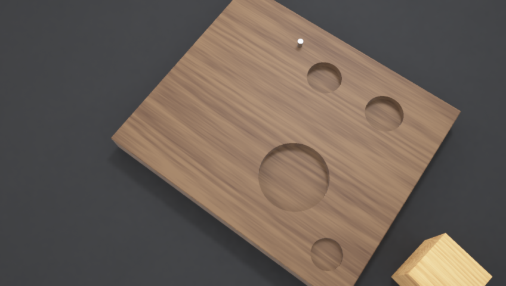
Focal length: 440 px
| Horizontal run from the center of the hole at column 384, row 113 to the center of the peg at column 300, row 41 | 8.2 centimeters |
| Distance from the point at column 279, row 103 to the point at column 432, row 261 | 14.5 centimeters |
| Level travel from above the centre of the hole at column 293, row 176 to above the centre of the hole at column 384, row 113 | 8.1 centimeters |
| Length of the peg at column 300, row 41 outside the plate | 0.6 centimeters |
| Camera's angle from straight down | 20 degrees |
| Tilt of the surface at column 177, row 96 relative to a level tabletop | 0 degrees |
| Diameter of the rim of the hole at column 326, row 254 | 2.1 centimeters |
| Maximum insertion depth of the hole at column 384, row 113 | 0.6 centimeters |
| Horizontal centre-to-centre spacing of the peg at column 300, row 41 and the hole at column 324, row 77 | 3.2 centimeters |
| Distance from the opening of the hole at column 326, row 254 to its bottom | 0.3 centimeters |
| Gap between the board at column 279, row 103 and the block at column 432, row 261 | 2.1 centimeters |
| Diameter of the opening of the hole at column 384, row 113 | 2.8 centimeters |
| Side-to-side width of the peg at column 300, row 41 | 0.4 centimeters |
